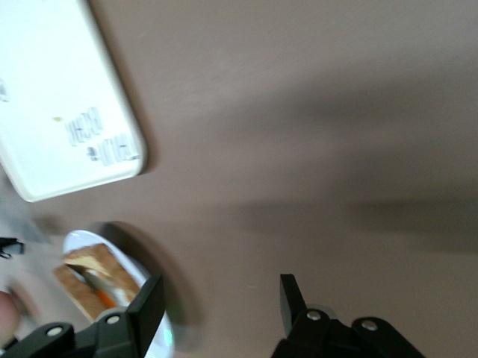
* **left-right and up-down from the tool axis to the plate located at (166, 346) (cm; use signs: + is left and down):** [8.2, 17.6]
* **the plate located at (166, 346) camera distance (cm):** 36.8
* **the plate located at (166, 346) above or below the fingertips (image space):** below
